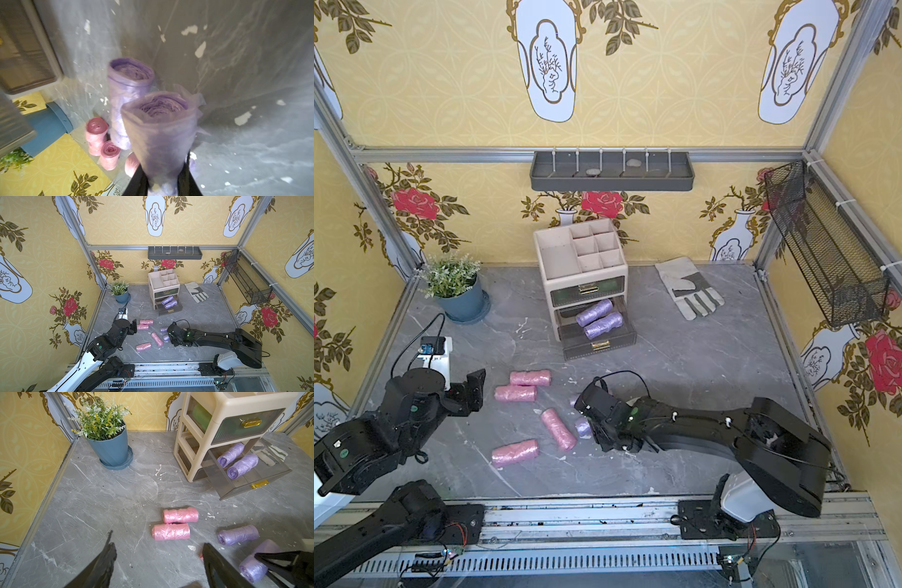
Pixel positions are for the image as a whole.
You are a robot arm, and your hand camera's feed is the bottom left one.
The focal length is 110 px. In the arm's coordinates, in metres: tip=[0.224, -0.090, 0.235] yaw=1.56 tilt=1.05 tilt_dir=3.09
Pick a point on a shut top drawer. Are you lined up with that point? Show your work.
Shut top drawer: at (202, 416)
Spot straight below the gripper: (151, 559)
Error right in the picture ≈ 0.116 m
Error up in the picture ≈ 0.284 m
Picture right, in the arm's axes = (cos(yaw), sin(yaw)) = (cos(1.56), sin(1.56)) = (0.011, 1.000)
Picture up, in the arm's axes = (-sin(yaw), cos(yaw)) = (-1.000, 0.011)
Move = error right * picture right + error up * picture up = 0.116 * (0.011, 1.000) + 0.284 * (-1.000, 0.011) = (-0.283, 0.119) m
New position = tip + move = (0.224, -0.090) + (-0.283, 0.119) = (-0.059, 0.029) m
Distance to move = sqrt((-0.283)^2 + 0.119^2) = 0.307 m
Lined up (within 0.02 m)? 0.307 >= 0.02, so no
